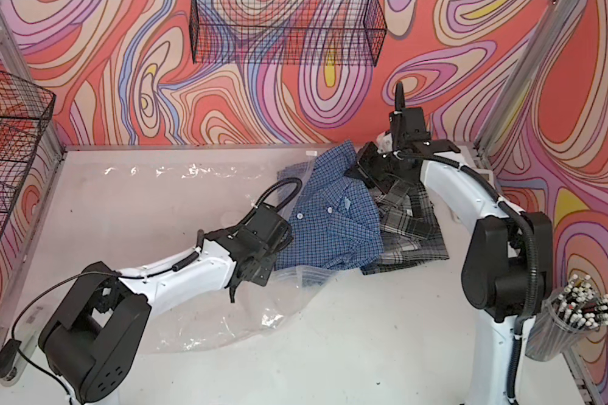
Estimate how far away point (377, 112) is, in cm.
118.3
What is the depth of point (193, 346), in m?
0.88
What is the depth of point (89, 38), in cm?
101.6
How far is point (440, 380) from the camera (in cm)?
84.1
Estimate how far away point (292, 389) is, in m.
0.82
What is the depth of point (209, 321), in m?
0.90
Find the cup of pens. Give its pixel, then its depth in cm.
(580, 306), 75.9 cm
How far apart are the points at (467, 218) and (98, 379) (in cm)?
52.2
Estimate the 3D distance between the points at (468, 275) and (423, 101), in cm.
66.9
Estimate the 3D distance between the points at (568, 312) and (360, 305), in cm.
36.3
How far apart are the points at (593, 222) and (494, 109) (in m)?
0.42
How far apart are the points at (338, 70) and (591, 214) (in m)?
0.61
